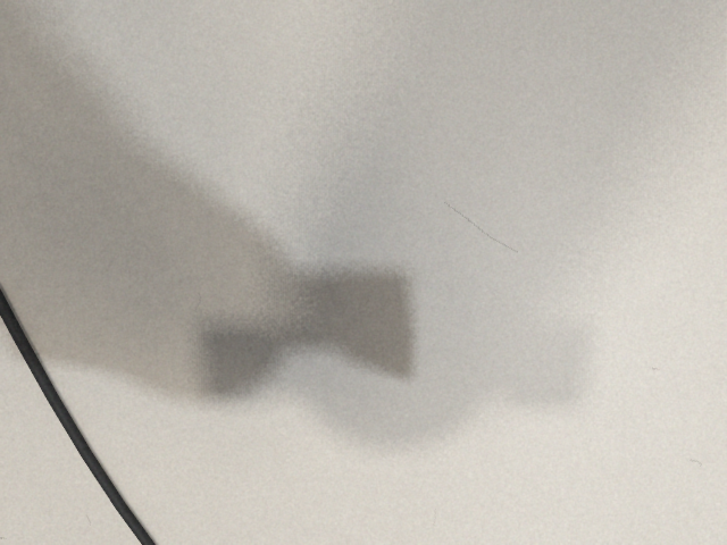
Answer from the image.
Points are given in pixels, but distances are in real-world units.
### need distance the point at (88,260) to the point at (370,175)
9.6 centimeters.

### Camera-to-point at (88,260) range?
19.6 centimeters.

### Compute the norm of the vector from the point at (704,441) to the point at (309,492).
14.4 centimeters.

